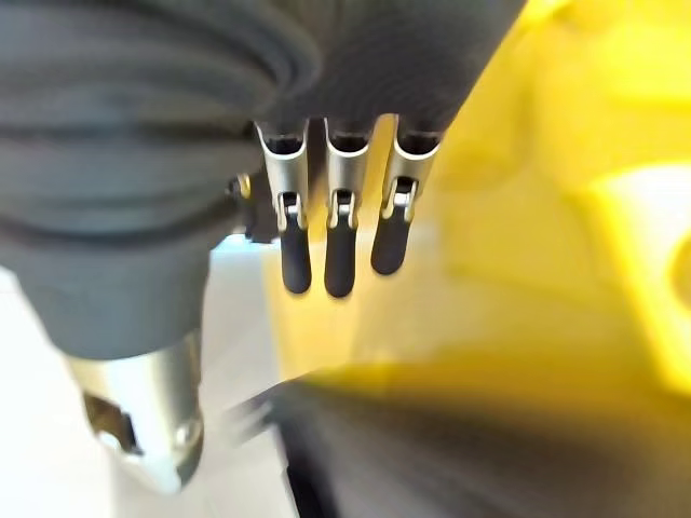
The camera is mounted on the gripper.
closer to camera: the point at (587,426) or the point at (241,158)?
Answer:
The point at (241,158).
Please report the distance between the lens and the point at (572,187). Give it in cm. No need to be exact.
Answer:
Approx. 15 centimetres.
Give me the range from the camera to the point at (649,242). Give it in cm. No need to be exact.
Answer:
Approx. 13 centimetres.
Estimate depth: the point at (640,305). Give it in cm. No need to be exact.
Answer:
Approx. 14 centimetres.
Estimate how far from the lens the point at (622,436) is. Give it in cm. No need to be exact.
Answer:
Approx. 12 centimetres.
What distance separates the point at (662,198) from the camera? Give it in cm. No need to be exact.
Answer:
Approx. 13 centimetres.
